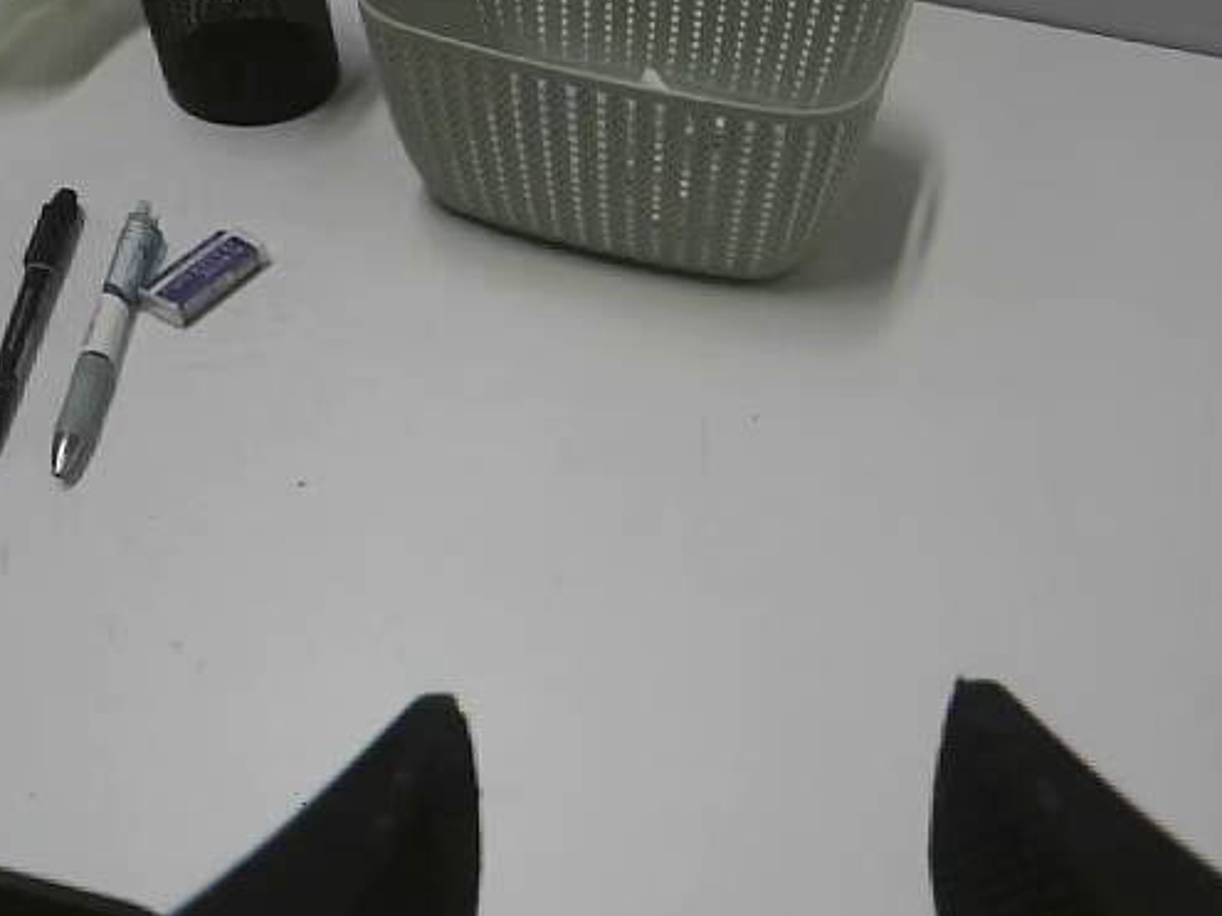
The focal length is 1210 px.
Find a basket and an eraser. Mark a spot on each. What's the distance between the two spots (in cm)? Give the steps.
Basket: pixel (667, 124), depth ≈ 43.9 cm
Eraser: pixel (230, 255), depth ≈ 47.8 cm
Difference across the image ≈ 17.7 cm
Depth difference = 47.8 − 43.9 = 3.9 cm
Total distance = √(difference across the image² + depth difference²) = √(17.7² + 3.9²) = 18.1 cm
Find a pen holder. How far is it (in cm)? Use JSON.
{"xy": [245, 50], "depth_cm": 52.6}
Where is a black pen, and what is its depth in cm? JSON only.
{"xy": [60, 218], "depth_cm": 48.3}
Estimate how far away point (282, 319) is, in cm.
47.2
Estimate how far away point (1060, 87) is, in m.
0.620
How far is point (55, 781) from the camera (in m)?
0.351
